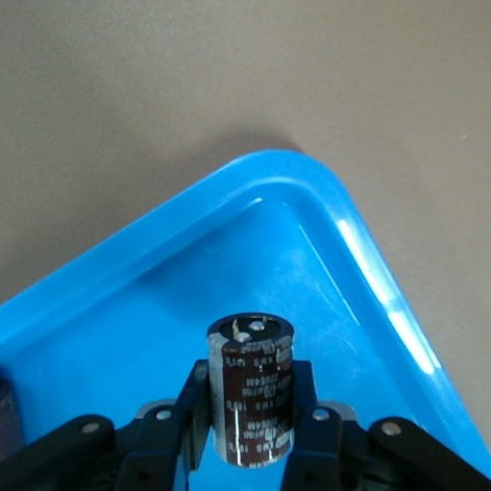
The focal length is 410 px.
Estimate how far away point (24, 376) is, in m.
0.206
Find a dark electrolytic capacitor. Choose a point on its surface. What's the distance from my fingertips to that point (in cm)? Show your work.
Where the fingertips would meet: pixel (252, 398), depth ≈ 16.4 cm
Dark electrolytic capacitor: pixel (251, 357), depth ≈ 12.6 cm
Forward = object depth − fingertip depth = 12.6 − 16.4 = -3.8 cm
Right of the fingertips ≈ 0.2 cm
Down from the fingertips ≈ -2.8 cm
Total distance = √(forward² + right² + down²) = √((-3.8)² + 0.2² + (-2.8)²) = 4.7 cm
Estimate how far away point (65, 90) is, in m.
0.180
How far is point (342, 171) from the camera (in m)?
0.201
